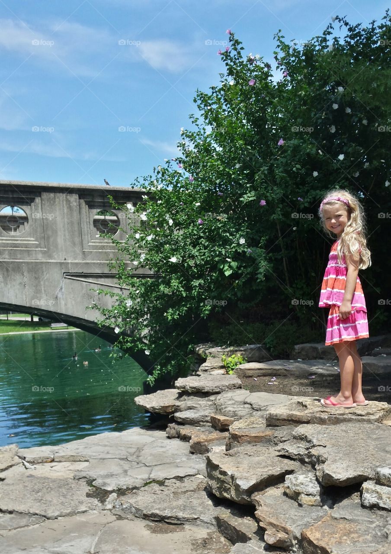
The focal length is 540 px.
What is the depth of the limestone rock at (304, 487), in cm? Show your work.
Endpoints: (283, 489), (321, 489)
Actual span ≈ 22.1 cm
Span in pixels = 321 − 283 = 38 px
Depth = focal length × actual span / span in pixels = 540 × 22.1 / 38 = 314.1 cm
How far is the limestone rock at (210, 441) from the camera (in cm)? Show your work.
Endpoints: (189, 443), (225, 442)
Actual span ≈ 32.2 cm
Span in pixels = √((225 − 189)² + (443 − 442)²) = 36 px
Depth = focal length × actual span / span in pixels = 540 × 32.2 / 36 = 483.0 cm
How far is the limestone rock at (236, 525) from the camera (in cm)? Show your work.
Endpoints: (216, 527), (258, 527)
Actual span ≈ 24.8 cm
Span in pixels = 258 − 216 = 42 px
Depth = focal length × actual span / span in pixels = 540 × 24.8 / 42 = 318.9 cm
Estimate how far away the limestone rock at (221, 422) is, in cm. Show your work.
Endpoints: (210, 416), (235, 421)
Actual span ≈ 23.5 cm
Span in pixels = √((235 − 210)² + (421 − 416)²) = 25 px
Depth = focal length × actual span / span in pixels = 540 × 23.5 / 25 = 507.6 cm
